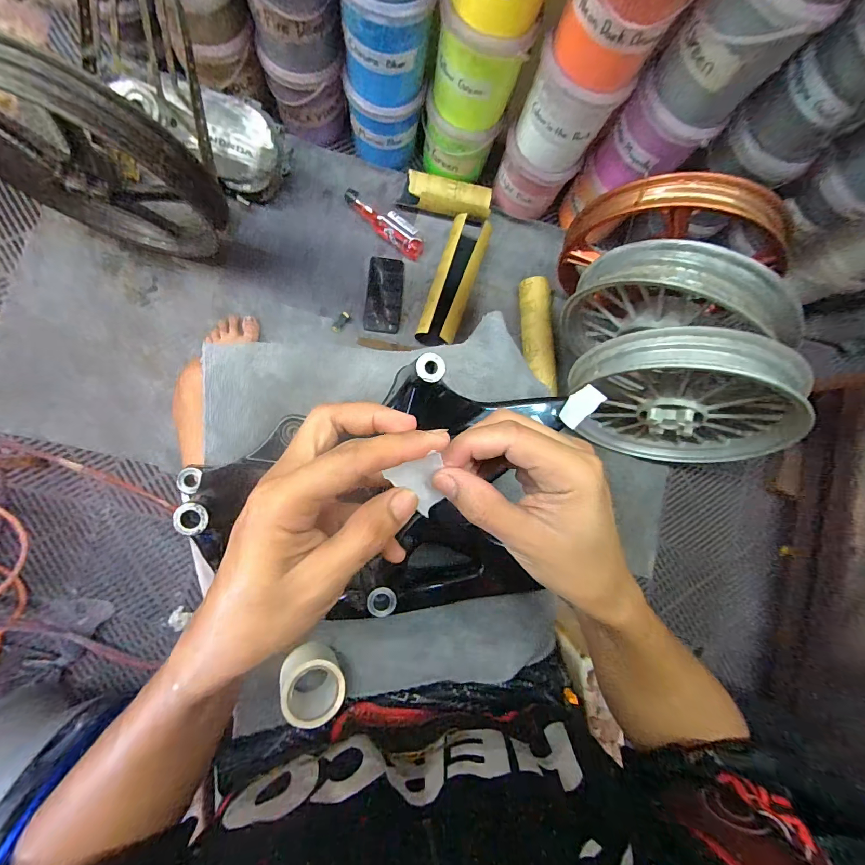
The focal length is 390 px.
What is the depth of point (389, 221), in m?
0.841
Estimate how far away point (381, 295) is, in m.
0.872
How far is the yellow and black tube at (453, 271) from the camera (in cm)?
85.9
